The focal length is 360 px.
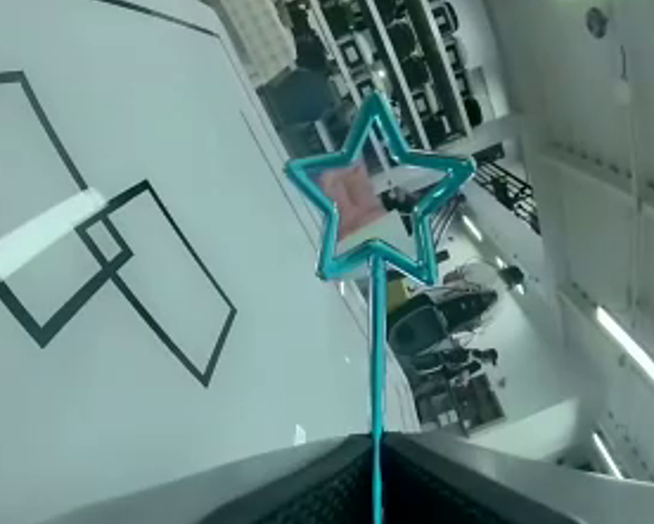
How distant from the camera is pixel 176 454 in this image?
15.1 cm

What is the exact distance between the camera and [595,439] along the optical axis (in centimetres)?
373.1

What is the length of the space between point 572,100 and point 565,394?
11.642 ft

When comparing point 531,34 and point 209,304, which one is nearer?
point 209,304

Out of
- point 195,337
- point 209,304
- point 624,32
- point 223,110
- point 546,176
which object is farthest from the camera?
point 546,176

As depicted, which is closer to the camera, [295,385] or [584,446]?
[295,385]

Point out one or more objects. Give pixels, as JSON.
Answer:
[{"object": "stick", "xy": [375, 375]}]

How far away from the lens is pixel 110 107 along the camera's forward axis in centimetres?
19.4

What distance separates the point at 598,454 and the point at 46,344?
574.1 cm

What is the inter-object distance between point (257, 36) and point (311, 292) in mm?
1745

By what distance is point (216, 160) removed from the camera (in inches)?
12.41

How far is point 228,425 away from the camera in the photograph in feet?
0.636

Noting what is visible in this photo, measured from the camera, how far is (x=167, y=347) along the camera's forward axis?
0.176 metres

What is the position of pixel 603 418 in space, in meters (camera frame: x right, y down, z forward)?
(3.629, 2.110, 3.716)

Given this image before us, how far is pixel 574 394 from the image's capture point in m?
3.817

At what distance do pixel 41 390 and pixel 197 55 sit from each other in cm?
36.7

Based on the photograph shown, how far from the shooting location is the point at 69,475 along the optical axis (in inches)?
4.01

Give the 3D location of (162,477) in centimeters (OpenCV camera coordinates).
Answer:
(-7.4, 9.3, 13.8)
